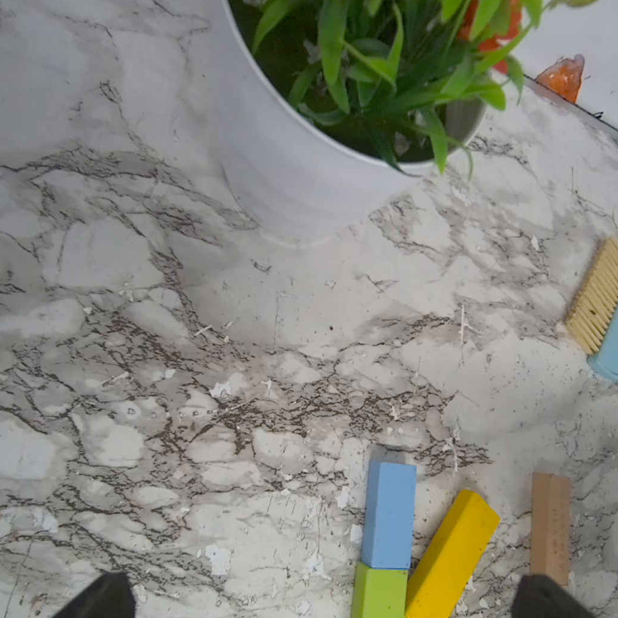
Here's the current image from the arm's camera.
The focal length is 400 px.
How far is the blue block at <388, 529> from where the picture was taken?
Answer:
25.3 cm
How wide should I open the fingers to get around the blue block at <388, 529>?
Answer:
3.1 cm
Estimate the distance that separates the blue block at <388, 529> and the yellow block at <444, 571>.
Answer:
5.0 cm
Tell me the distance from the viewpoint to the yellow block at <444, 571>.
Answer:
26.5 cm
